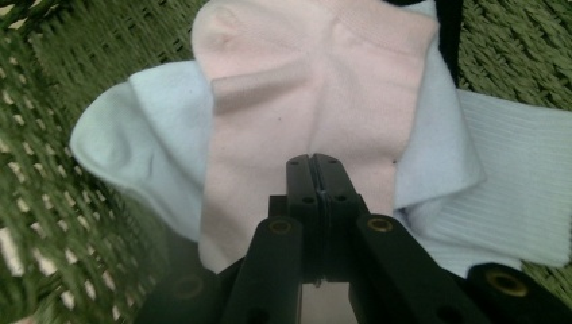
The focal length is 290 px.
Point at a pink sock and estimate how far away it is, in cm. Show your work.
Location: (312, 64)
Opposite edges: (213, 135), (408, 135)
Size in pixels = 408 - 213 = 195 px
Physical size ≈ 7.9 cm
Depth = focal length * physical size / size in pixels = 290 * 7.9 / 195 = 11.7 cm
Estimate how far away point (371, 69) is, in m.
0.122
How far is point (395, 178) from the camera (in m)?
0.118
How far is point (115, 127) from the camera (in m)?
0.137
